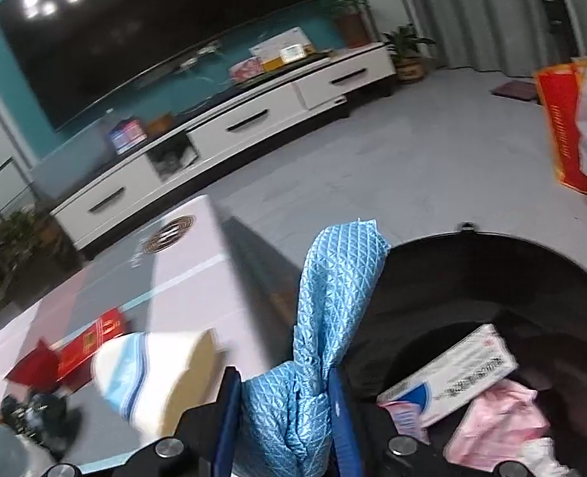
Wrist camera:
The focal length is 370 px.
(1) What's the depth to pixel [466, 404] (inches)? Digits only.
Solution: 11.3
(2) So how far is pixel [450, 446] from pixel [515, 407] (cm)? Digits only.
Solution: 6.8
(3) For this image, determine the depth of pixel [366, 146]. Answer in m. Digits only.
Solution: 1.592
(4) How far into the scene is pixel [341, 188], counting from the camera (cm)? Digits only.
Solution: 135.4
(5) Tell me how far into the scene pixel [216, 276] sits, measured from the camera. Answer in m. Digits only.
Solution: 0.372
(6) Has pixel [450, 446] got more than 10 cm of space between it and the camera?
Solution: yes
